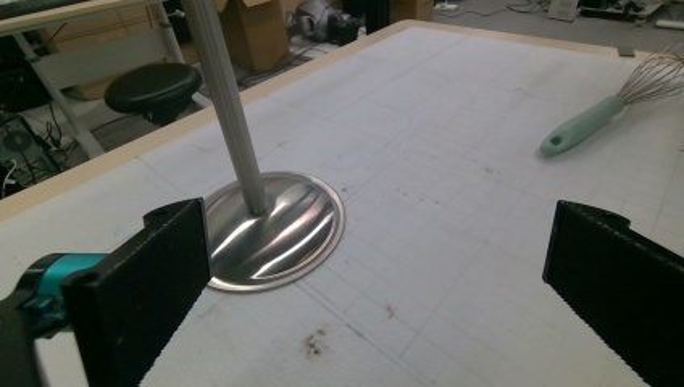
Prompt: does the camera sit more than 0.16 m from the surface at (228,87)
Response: Yep

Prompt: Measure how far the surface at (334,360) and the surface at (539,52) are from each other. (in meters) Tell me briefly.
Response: Looks like 0.597 m.

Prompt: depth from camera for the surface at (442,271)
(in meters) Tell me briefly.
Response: Roughly 0.267 m from the viewpoint.

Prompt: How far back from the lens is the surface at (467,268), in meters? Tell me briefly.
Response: About 0.267 m from the camera.

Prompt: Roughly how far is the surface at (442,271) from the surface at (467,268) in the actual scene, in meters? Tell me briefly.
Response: About 0.019 m, straight-line.

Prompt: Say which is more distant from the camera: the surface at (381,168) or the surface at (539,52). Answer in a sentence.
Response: The surface at (539,52) is more distant.

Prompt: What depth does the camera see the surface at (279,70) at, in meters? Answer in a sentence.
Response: That's 2.300 m.

